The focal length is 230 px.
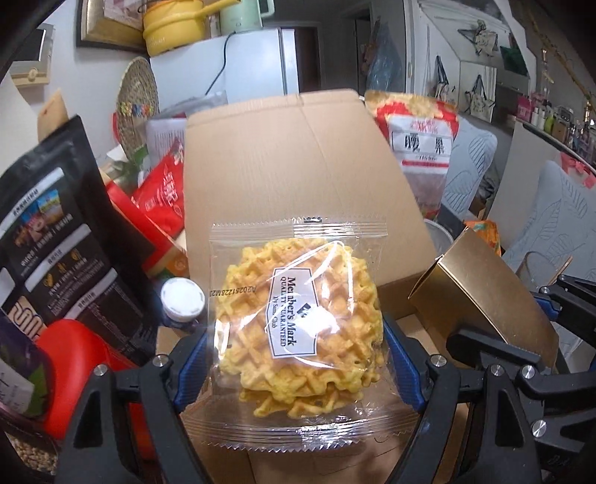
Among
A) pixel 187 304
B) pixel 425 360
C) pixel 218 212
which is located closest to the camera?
pixel 425 360

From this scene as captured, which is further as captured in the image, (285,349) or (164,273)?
(164,273)

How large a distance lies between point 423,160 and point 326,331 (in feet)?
0.987

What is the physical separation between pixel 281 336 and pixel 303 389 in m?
0.023

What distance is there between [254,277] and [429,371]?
8.1cm

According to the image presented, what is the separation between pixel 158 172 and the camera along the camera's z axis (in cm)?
29.6

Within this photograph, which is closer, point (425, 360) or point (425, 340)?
point (425, 360)

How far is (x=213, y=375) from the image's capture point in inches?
3.16

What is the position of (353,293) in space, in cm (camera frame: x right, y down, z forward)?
(2.4, 1.8, 9.4)

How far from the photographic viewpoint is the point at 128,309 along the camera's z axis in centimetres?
17.0

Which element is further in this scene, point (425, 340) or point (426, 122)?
point (426, 122)

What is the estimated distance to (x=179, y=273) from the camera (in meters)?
0.197

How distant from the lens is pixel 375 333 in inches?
3.48

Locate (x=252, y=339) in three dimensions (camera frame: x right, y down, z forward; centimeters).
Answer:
(-1.7, 3.4, 8.2)

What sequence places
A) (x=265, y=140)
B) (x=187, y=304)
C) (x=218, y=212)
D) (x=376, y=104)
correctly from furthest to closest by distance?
1. (x=376, y=104)
2. (x=265, y=140)
3. (x=218, y=212)
4. (x=187, y=304)

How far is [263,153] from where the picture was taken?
0.208 m

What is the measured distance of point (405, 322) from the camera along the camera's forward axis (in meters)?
0.239

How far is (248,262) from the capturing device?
103mm

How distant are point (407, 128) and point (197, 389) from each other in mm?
350

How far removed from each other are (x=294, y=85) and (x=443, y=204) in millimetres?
622

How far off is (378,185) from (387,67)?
1921 mm

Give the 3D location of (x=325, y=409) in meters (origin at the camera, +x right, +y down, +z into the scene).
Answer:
(0.011, 0.062, 0.073)

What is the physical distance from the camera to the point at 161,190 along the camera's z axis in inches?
11.09
